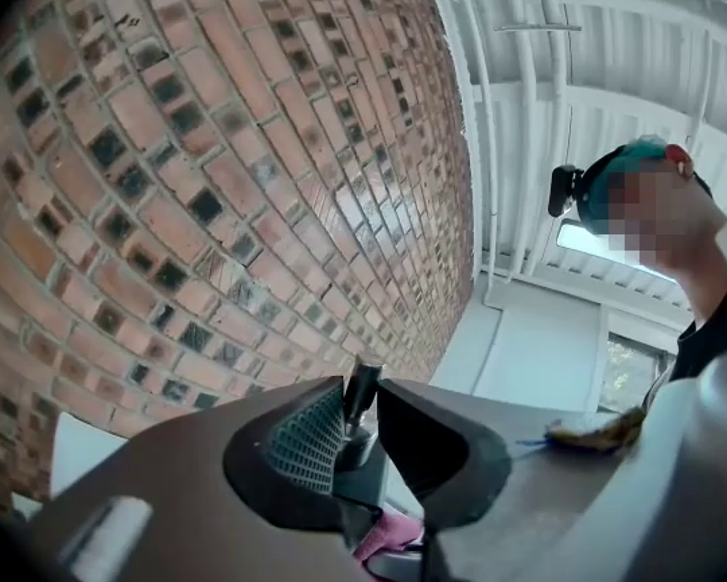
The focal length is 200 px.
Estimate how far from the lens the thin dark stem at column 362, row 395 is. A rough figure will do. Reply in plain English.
The distance between the lens and the thin dark stem at column 362, row 395 is 4 inches.
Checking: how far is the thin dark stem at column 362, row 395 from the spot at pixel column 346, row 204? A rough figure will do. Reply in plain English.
The segment joining the thin dark stem at column 362, row 395 and the spot at pixel column 346, row 204 has a length of 18 inches.
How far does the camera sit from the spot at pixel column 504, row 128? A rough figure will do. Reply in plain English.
Relative to the camera, the spot at pixel column 504, row 128 sits at a depth of 38 inches.
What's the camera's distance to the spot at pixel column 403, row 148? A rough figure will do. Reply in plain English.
In camera coordinates, the spot at pixel column 403, row 148 has a depth of 22 inches.
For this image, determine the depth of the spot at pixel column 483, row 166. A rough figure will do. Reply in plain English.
Seen from the camera, the spot at pixel column 483, row 166 lies at a depth of 48 inches.
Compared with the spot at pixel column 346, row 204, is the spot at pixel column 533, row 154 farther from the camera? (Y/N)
Y
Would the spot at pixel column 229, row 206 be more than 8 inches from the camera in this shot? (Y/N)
Y
